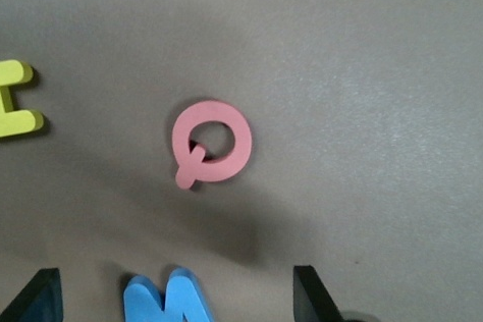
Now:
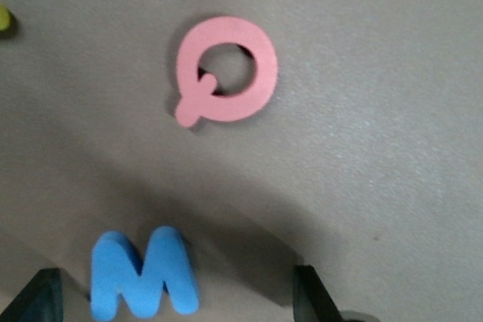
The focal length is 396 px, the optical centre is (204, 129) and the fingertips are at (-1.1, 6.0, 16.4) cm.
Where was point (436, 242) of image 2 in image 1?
[411, 260]
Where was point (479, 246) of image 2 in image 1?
[449, 260]
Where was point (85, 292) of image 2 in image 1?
out of view
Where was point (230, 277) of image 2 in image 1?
[239, 305]
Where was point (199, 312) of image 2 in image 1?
out of view
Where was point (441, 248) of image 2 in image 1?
[416, 265]
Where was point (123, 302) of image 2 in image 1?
out of view
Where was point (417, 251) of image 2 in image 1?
[395, 269]
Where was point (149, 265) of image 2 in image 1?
[169, 301]
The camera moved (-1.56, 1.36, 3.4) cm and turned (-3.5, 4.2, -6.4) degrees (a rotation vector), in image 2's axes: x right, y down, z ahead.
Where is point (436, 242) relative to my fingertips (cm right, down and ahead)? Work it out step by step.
In image 1: (411, 260)
Lens distortion: small
With the camera's turn undone = (411, 260) rotated by (3.5, -4.2, 6.4) degrees = (358, 249)
Disparity in x = 358 − 436 = -78 px
Pixels from centre = 358 − 204 = 154 px
Depth = (focal length × move right − pixels from centre × move ahead) ÷ disparity = (396 × (-1.56) − 154 × 3.4) ÷ (-78) = (-617.76 − 523.6) ÷ (-78) = -1141.36 ÷ (-78) = 14.6 cm
Right of the camera ≈ 8.7 cm
Down from the camera ≈ 4.2 cm
Offset = (right, down, depth) − fingertips = (8.7, 4.2, 14.6) − (-1.1, 6.0, 16.4) = (9.8, -1.8, -1.8) cm
If I closed now, would that point be between the fingertips? no
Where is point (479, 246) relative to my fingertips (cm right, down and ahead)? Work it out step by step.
In image 1: (449, 260)
Lens distortion: small
With the camera's turn undone = (449, 260) rotated by (3.5, -4.2, 6.4) degrees = (393, 252)
Disparity in x = 393 − 479 = -86 px
Pixels from centre = 393 − 204 = 189 px
Depth = (focal length × move right − pixels from centre × move ahead) ÷ disparity = (396 × (-1.56) − 189 × 3.4) ÷ (-86) = (-617.76 − 642.6) ÷ (-86) = -1260.36 ÷ (-86) = 14.7 cm
Right of the camera ≈ 10.4 cm
Down from the camera ≈ 4.4 cm
Offset = (right, down, depth) − fingertips = (10.4, 4.4, 14.7) − (-1.1, 6.0, 16.4) = (11.5, -1.6, -1.7) cm
If I closed now, would that point be between the fingertips? no
